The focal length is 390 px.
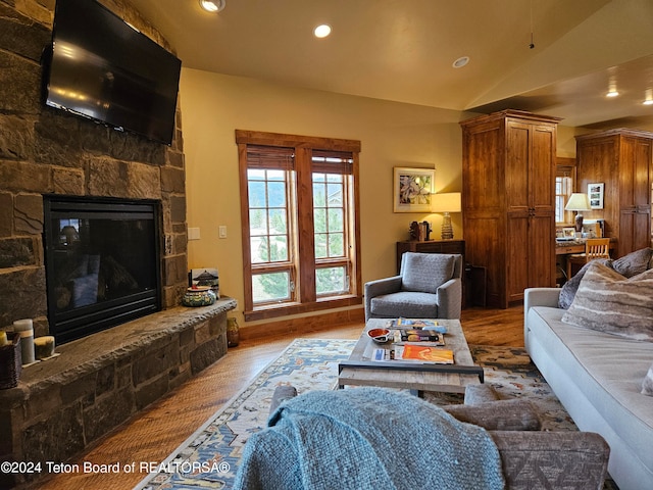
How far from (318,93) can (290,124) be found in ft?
1.70

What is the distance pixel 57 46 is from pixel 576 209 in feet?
22.1

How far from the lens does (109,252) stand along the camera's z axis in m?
2.79

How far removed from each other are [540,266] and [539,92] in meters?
2.17

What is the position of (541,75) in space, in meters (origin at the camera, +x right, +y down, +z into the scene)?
(2.39, -1.89, 4.32)

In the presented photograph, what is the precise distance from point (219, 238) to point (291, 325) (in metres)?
1.23

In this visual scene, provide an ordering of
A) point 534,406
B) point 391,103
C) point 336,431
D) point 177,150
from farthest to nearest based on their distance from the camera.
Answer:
1. point 391,103
2. point 177,150
3. point 534,406
4. point 336,431

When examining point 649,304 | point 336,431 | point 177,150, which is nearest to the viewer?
point 336,431

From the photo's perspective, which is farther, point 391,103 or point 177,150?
point 391,103

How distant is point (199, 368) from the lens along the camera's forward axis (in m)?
3.16

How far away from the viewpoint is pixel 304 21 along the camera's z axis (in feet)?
10.8

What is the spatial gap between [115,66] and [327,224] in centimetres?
266

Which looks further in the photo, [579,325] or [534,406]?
[579,325]

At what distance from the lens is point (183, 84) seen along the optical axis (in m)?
3.64

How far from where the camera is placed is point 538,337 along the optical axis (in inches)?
107

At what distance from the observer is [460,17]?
357 centimetres

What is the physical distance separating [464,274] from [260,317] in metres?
2.75

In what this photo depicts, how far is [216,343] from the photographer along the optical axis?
3414 mm

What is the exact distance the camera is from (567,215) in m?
6.57

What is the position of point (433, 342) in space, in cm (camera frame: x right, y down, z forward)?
(64, 59, 235)

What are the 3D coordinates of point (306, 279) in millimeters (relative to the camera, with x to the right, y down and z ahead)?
(-225, 387, 4398)

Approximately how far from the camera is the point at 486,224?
16.6ft

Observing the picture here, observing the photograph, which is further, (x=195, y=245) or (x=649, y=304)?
(x=195, y=245)
